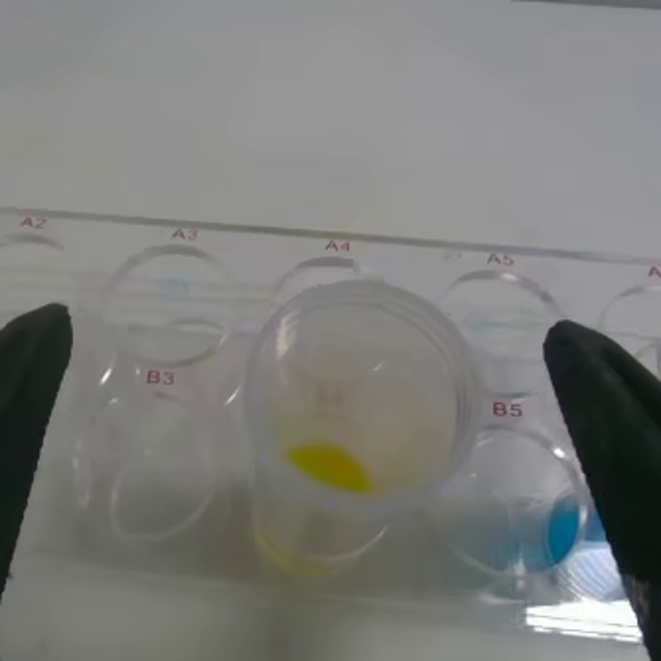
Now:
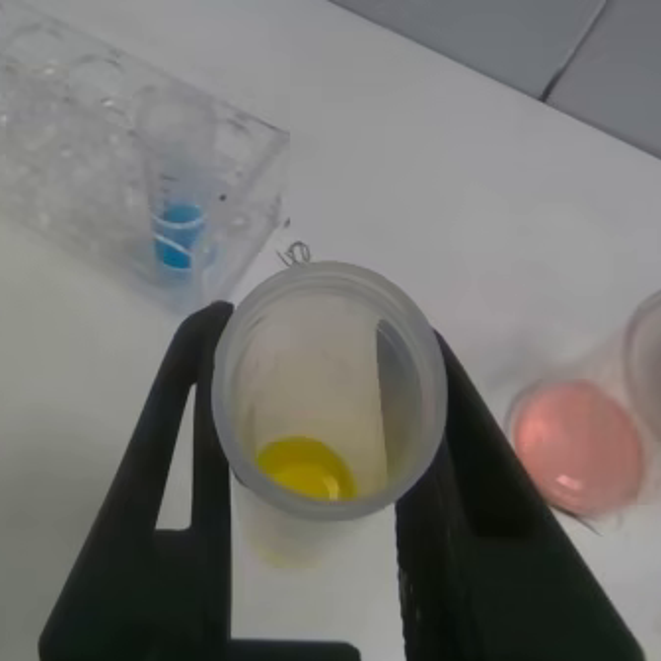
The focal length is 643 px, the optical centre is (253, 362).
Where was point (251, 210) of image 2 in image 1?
hidden
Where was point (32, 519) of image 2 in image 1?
out of view
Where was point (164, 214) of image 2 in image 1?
out of view
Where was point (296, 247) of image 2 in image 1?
out of view
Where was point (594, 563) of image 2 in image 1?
out of view
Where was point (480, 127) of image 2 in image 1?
out of view
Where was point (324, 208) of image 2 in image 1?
out of view
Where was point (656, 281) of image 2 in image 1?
out of view
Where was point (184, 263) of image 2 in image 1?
out of view
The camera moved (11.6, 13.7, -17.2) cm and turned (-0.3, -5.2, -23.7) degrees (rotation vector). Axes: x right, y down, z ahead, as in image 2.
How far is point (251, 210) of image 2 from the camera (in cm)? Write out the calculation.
Same point in image 1: hidden, so can't triangulate
Depth: about 36.7 cm
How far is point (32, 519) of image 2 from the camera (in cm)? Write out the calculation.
Same point in image 1: out of view, so can't triangulate
Depth: about 30.2 cm
